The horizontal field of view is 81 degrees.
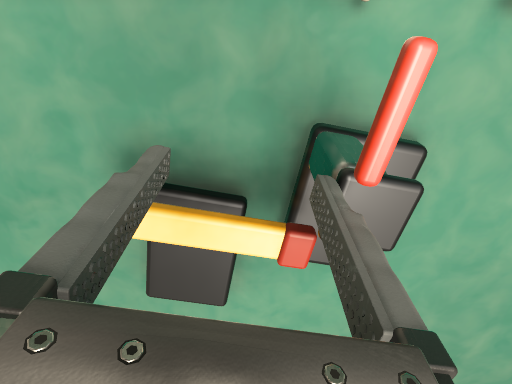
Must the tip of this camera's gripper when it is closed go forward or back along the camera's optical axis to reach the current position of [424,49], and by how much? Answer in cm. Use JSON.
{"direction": "back", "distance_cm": 6.4}

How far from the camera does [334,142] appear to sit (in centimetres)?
20.7

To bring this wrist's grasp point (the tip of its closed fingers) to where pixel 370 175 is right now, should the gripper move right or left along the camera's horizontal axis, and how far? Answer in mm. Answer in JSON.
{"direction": "right", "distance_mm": 56}

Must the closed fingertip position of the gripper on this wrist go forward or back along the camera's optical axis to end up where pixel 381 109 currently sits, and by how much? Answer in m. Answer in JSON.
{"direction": "back", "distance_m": 0.049}

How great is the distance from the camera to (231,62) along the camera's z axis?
0.774 feet

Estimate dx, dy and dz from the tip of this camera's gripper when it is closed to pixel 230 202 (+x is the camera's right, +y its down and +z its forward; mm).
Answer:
(-16, 19, 102)

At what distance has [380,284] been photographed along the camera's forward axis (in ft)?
0.311

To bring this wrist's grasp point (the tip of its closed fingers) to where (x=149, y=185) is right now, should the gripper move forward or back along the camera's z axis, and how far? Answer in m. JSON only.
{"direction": "back", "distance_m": 0.041}

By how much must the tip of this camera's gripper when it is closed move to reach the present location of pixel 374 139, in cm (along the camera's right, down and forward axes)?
(5.5, -1.1, -4.6)

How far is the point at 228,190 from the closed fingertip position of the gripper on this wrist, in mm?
125

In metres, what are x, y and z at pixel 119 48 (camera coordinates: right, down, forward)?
(-0.106, -0.111, 0.231)

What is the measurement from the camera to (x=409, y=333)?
0.258 feet

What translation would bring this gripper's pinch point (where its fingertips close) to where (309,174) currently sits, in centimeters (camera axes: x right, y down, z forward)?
(5.3, -0.5, 8.7)

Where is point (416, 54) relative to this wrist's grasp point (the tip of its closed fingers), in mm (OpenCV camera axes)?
(64, -39, -63)

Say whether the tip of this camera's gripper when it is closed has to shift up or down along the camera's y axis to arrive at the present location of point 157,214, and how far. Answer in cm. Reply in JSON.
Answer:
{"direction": "down", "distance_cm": 2.6}

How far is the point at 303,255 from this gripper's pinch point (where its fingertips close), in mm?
90

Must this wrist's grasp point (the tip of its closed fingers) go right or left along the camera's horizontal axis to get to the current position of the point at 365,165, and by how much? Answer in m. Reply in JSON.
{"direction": "right", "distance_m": 0.054}

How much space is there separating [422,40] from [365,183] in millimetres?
56
